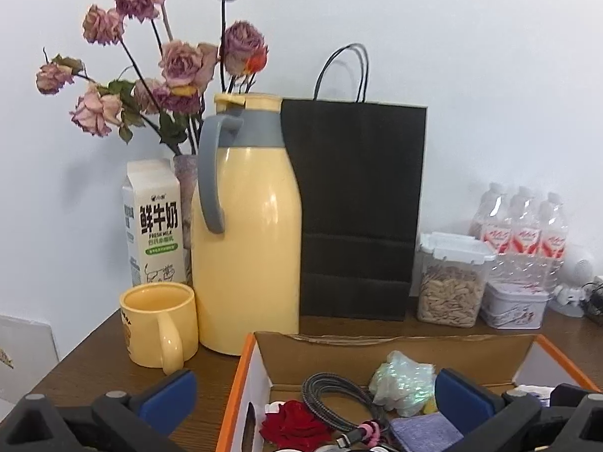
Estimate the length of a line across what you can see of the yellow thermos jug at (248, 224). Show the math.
Real size ≈ 13.2 cm
Opposite edges: (191, 223), (301, 225)
Apparent size = √((301 - 191)² + (225 - 223)²) = 110 px
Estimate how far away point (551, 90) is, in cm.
54.7
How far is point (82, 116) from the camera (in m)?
0.379
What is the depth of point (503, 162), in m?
0.604
